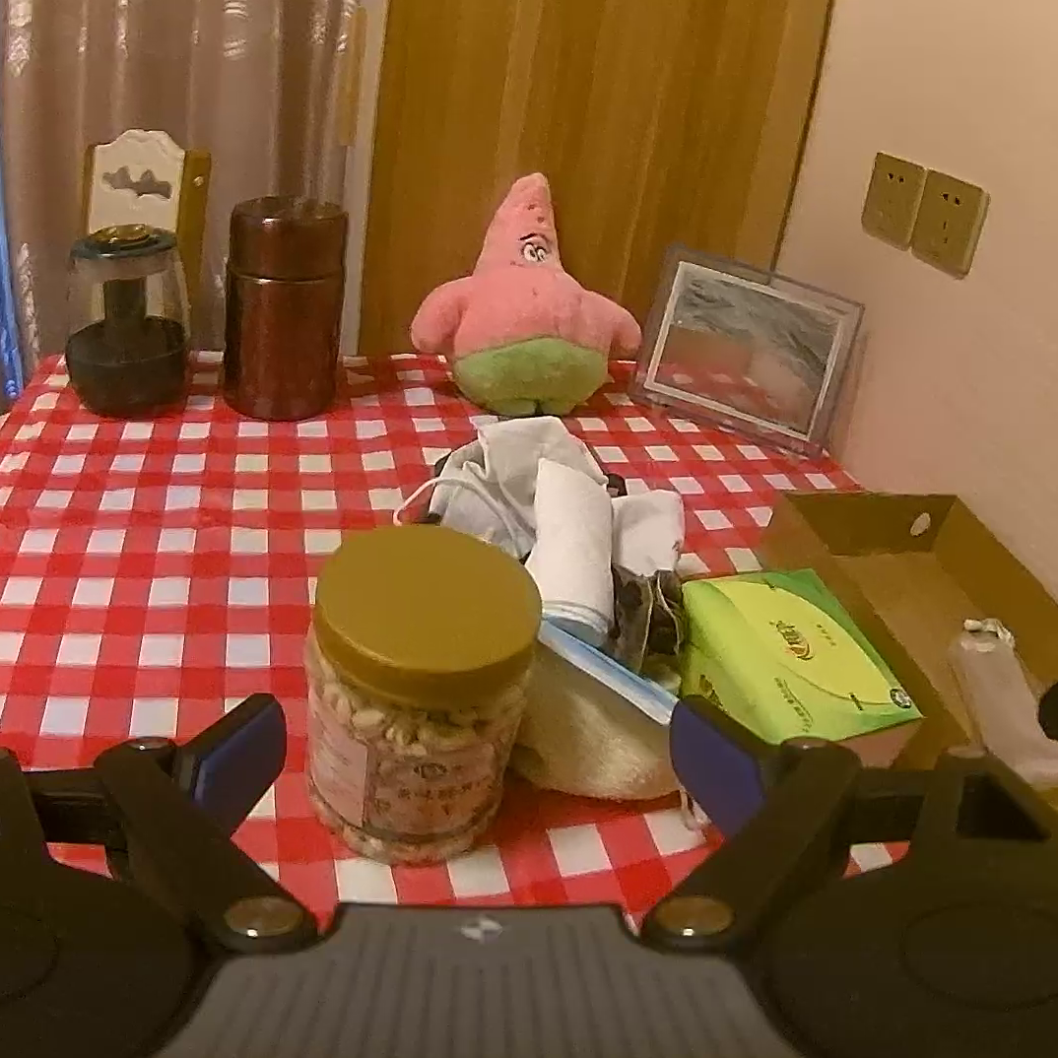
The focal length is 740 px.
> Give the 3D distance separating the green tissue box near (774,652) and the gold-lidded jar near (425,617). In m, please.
Around 0.191 m.
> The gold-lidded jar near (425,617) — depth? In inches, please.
I'd estimate 11.3 in.
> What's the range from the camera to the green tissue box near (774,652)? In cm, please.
Close to 35.8 cm.
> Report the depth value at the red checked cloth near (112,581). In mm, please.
It's 458 mm away.
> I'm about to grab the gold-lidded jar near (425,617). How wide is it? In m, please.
Roughly 0.090 m.
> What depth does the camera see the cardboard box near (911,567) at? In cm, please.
Its depth is about 58.0 cm.
